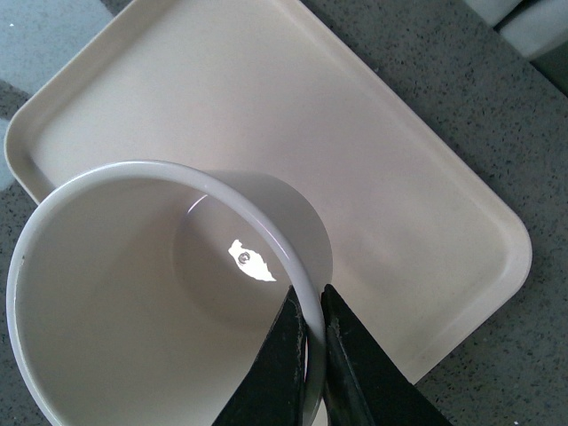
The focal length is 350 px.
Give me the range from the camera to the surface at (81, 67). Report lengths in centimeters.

23.6

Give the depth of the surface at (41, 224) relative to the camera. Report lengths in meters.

0.092

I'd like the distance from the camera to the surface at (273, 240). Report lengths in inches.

3.2

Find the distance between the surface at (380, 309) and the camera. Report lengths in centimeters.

22.3

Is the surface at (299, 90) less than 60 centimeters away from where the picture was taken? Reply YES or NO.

YES

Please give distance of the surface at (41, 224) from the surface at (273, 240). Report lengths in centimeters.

6.2

